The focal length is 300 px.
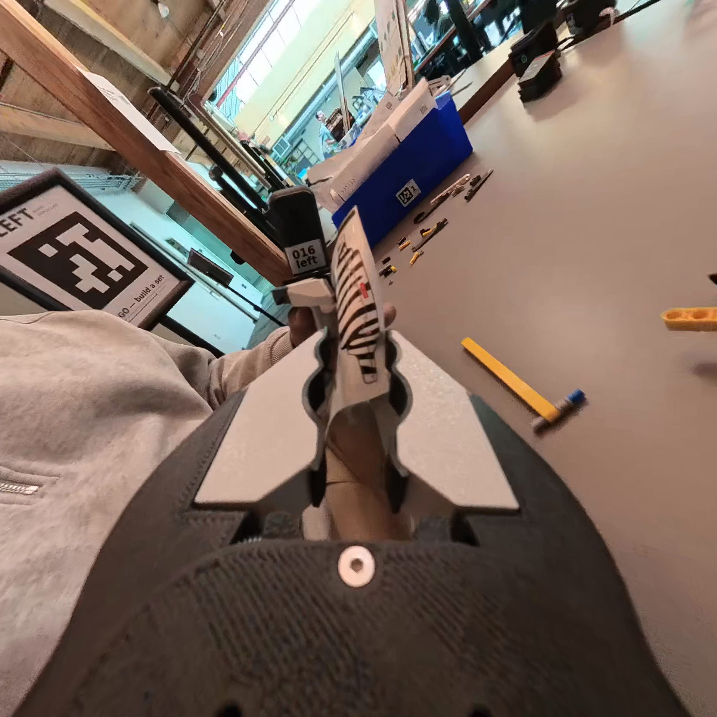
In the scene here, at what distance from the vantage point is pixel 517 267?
272mm

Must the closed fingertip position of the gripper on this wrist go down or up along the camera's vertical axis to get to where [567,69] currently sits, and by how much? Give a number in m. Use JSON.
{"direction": "up", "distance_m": 0.439}

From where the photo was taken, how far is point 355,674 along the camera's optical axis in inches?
1.55

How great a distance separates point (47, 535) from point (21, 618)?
0.138 feet

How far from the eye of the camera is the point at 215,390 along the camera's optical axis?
0.41 metres

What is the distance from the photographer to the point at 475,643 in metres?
0.04

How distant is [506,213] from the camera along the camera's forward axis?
34.2cm

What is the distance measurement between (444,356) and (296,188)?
21.6 centimetres

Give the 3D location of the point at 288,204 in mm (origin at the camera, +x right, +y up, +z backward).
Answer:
(-68, 150, -292)

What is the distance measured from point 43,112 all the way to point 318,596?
19.059 ft

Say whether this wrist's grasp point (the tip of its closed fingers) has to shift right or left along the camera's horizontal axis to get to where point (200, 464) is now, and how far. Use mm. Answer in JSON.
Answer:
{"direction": "left", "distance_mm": 37}

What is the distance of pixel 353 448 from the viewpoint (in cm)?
29.3

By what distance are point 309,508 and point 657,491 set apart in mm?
204

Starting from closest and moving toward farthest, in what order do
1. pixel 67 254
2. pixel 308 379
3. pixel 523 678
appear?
pixel 523 678 → pixel 308 379 → pixel 67 254

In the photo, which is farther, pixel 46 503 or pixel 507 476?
pixel 46 503

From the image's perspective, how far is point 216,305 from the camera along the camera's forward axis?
195.50 inches

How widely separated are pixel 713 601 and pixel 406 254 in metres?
0.45

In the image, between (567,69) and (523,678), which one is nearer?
(523,678)

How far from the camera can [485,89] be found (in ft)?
2.29

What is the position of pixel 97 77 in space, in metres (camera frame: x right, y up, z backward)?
(-1.300, 1.403, -1.500)

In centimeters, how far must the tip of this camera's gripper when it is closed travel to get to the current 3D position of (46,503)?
21.9

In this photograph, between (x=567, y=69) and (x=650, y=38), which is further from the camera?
(x=567, y=69)

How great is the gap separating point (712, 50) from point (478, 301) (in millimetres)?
295

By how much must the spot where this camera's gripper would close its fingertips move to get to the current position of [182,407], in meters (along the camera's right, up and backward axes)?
(-0.180, -0.065, -0.156)

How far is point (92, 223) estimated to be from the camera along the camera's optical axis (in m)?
0.62

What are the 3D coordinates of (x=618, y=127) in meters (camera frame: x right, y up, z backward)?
(0.252, 0.224, -0.292)

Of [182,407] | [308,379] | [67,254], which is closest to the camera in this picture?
[308,379]
